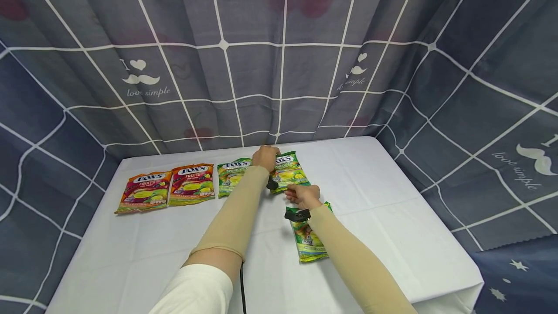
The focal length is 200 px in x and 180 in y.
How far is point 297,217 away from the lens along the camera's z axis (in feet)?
1.576

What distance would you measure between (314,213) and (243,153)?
1.364 ft

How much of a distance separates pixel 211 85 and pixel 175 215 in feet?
1.411

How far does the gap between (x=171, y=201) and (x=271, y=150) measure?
343mm

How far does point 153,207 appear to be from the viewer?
0.583 m

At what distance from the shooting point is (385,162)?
0.770m

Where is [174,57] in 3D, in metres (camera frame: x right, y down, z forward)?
(-0.267, -0.274, 0.502)

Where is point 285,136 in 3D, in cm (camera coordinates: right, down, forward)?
(1.8, -8.5, 78.2)

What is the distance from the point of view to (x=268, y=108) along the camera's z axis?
667 millimetres

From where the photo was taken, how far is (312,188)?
0.560 m

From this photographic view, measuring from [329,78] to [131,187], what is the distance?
0.704m

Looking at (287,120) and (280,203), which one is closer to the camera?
(280,203)

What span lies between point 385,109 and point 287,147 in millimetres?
409

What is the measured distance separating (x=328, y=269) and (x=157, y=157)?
0.734 metres

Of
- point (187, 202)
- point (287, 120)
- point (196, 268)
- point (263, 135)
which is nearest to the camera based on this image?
point (196, 268)

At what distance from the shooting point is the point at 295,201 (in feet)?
2.062

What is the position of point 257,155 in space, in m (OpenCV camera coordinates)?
(-0.076, -0.004, 0.637)

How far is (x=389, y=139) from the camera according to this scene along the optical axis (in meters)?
0.811

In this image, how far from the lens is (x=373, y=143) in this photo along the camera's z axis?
0.856m

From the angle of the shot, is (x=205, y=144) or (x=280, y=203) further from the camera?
(x=205, y=144)

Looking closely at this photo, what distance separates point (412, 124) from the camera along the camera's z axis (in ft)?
2.209

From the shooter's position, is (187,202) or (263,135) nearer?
(187,202)

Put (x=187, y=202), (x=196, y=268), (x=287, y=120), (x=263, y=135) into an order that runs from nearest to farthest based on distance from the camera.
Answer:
(x=196, y=268), (x=187, y=202), (x=287, y=120), (x=263, y=135)
